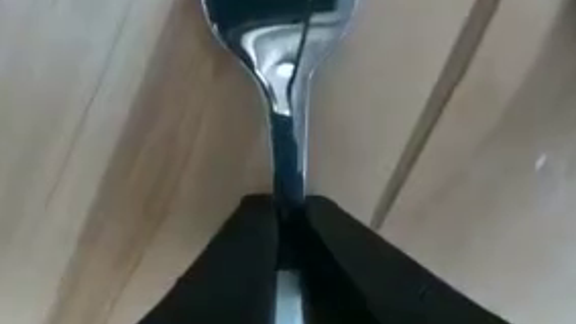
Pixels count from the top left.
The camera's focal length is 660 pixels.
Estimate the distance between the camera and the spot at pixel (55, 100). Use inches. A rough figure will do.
4 in
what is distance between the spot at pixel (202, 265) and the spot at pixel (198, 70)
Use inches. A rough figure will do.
1 in
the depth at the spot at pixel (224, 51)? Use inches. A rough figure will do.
4 in
